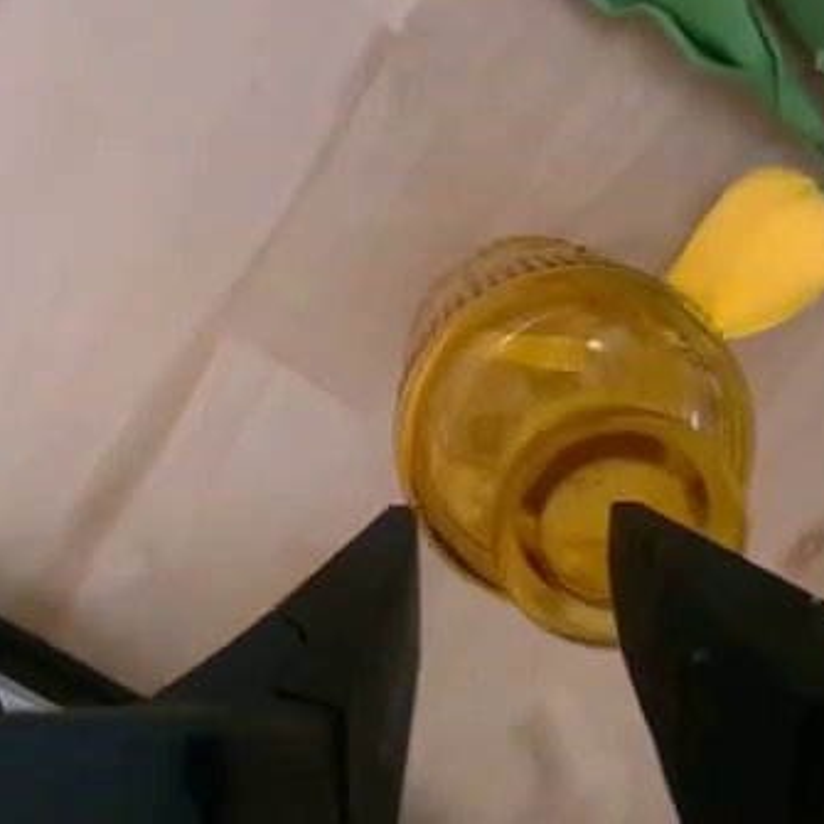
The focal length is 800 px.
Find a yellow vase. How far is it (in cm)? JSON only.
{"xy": [576, 434], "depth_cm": 10.8}
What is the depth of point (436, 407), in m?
0.127
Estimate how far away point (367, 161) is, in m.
0.212
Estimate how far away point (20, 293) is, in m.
0.222
